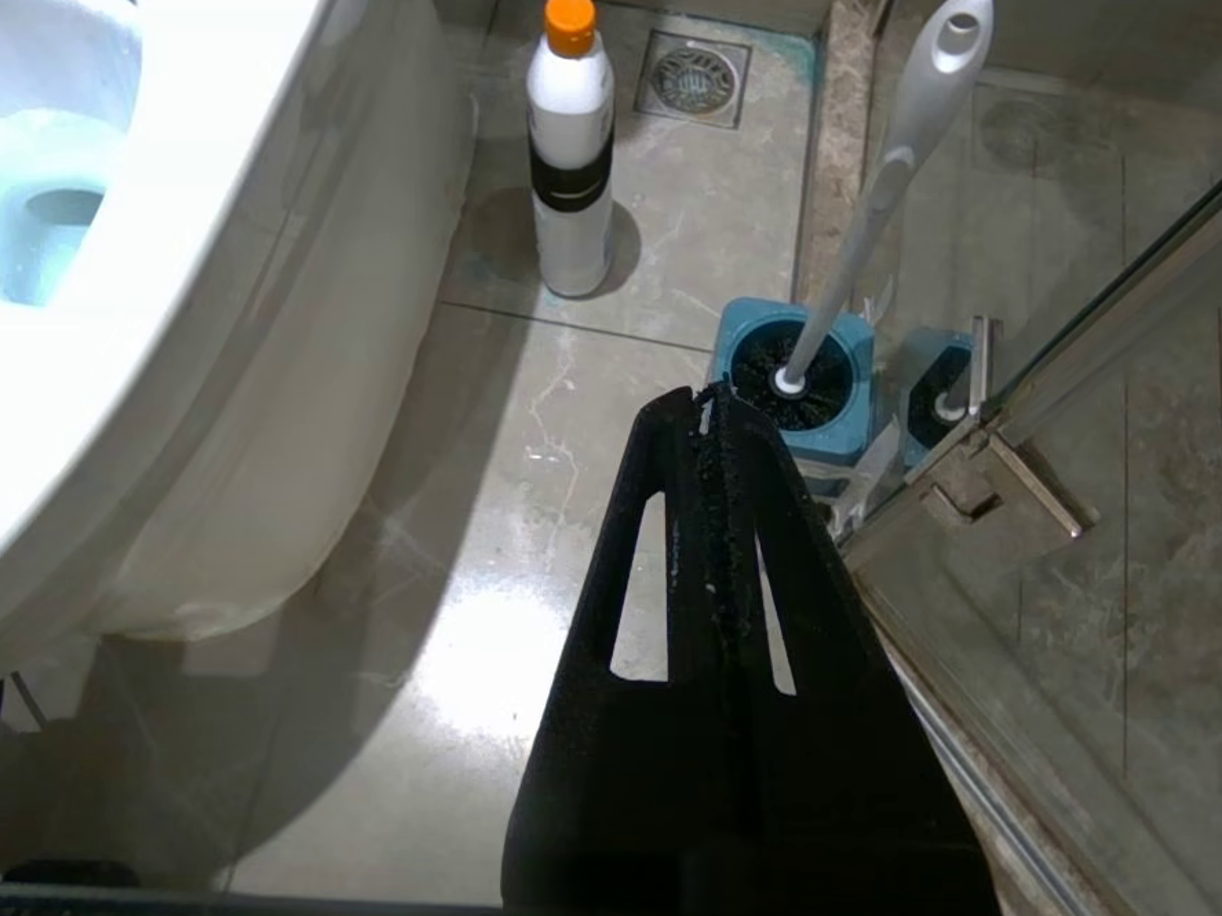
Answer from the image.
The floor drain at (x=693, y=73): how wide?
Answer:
0.096 m.
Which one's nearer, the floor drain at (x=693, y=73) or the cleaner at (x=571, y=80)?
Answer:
The cleaner.
